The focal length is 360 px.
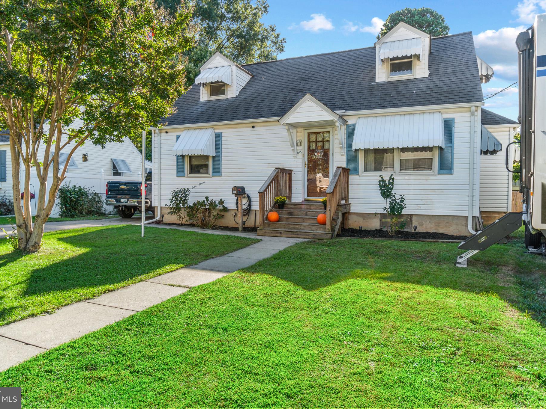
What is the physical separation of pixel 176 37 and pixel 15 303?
5.25 metres

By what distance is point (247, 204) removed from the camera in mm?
11269

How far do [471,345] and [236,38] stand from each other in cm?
2597

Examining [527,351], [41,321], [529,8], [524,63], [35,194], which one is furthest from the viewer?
[35,194]

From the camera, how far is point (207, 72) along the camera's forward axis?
12753 millimetres

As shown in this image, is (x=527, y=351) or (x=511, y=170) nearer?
(x=527, y=351)

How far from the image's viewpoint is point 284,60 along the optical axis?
45.3 feet

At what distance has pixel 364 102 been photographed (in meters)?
10.3

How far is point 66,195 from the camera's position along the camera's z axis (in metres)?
15.4

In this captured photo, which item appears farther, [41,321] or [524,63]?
[524,63]

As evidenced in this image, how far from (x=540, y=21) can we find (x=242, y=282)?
16.5ft

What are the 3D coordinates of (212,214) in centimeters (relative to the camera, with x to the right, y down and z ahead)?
(-191, 32, 1135)

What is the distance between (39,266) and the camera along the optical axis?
5.64 metres

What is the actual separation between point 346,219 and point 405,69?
15.8 ft

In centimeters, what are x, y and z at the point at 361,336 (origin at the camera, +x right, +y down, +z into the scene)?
(78, 117, 324)

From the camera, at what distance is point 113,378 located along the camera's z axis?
8.23 feet

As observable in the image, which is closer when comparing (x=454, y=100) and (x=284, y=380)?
(x=284, y=380)

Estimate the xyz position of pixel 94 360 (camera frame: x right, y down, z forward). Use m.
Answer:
(-1.38, 1.20, 2.75)

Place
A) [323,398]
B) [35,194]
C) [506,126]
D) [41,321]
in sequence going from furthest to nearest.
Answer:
[35,194], [506,126], [41,321], [323,398]

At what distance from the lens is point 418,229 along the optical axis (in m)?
9.74

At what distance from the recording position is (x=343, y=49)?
13022 mm

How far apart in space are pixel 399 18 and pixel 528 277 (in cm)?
2784

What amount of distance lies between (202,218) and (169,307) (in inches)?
297
